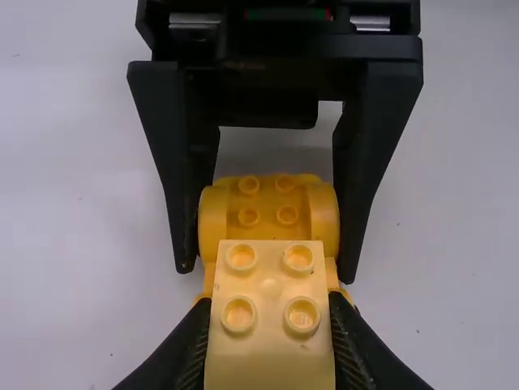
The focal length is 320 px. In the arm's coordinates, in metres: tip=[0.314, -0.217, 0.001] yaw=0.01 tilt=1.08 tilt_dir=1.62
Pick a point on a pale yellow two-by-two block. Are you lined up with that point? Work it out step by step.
Pale yellow two-by-two block: pixel (269, 357)
Where the gripper would land if it went straight down: (268, 313)
Error right in the picture ≈ 0.002 m
Error up in the picture ≈ -0.014 m
Picture right, in the arm's axes = (cos(yaw), sin(yaw)) = (cos(0.01), sin(0.01)) = (1.000, 0.010)
Picture up, in the arm's axes = (-sin(yaw), cos(yaw)) = (-0.010, 1.000)
Move = error right * picture right + error up * picture up = 0.002 * (1.000, 0.010) + (-0.014) * (-0.010, 1.000) = (0.002, -0.014) m
Target = tip + move = (0.314, -0.217) + (0.002, -0.014) = (0.316, -0.231) m
Length of the move = sqrt(0.002^2 + (-0.014)^2) = 0.014 m
Lined up (within 0.02 m)? 0.014 < 0.02, so yes
